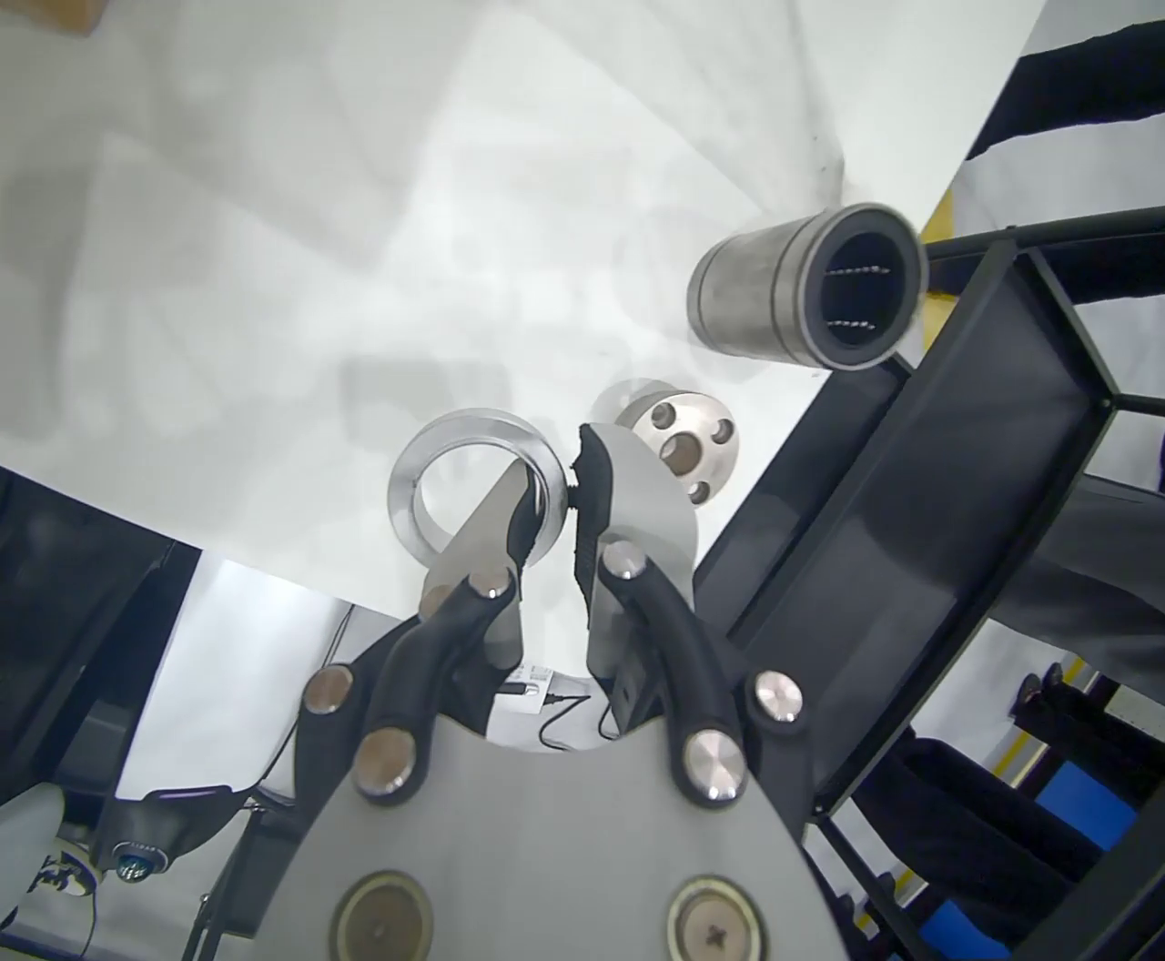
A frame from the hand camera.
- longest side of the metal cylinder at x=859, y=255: 8.6 cm
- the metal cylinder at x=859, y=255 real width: 4.7 cm
